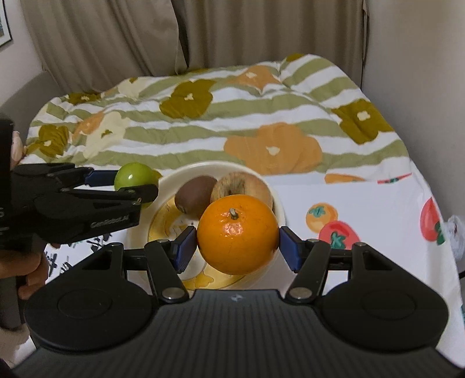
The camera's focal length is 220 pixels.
A vertical line sweeps across the photo from left to right. Which does it reach last, the orange at pixel (x=238, y=230) or the green fruit at pixel (x=134, y=174)?
Answer: the orange
If the image is rotated 180 degrees, which side of the green fruit at pixel (x=134, y=174) does the orange at pixel (x=238, y=230) end up on: left or right?
Answer: left
If the arm drove the camera straight at either of the brown kiwi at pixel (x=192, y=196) or the orange at pixel (x=238, y=230) at the same speed, which would leave more time to stop before impact?
Answer: the brown kiwi
If the robot shifts sideways to the camera's right, does it go toward or away from the plate at pixel (x=162, y=221)?
Answer: away from
